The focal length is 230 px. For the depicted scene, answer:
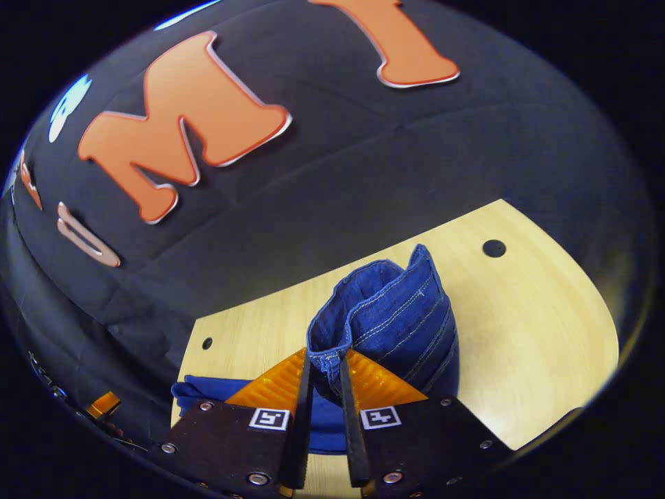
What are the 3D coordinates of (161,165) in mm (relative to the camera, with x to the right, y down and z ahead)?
(-280, -163, 261)

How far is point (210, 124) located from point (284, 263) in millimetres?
377

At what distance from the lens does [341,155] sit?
32.9cm

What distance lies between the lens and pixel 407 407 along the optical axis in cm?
6.1

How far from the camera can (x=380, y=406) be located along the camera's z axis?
0.070 m

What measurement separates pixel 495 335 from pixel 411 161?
1.210 feet

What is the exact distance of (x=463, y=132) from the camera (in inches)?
12.17

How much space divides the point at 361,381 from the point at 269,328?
1.592ft

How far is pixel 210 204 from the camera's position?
34.9 centimetres

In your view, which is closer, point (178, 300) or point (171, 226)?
point (171, 226)

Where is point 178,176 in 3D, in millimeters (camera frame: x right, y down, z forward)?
(-256, -142, 287)

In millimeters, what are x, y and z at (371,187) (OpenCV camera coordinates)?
(73, -129, 389)

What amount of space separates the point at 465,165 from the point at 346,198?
10.59 inches

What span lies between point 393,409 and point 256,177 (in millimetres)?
368

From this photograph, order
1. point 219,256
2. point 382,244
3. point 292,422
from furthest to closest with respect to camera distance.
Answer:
point 382,244
point 219,256
point 292,422

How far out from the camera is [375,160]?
0.345 meters

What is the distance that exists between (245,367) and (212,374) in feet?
0.469

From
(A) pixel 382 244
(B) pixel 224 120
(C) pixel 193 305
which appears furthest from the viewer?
(C) pixel 193 305

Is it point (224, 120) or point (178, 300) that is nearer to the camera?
point (224, 120)

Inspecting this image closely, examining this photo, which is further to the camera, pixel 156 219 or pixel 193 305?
pixel 193 305

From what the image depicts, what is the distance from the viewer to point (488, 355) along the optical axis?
0.246m

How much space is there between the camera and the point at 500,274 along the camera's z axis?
0.345 metres

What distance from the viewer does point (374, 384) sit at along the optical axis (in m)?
0.089
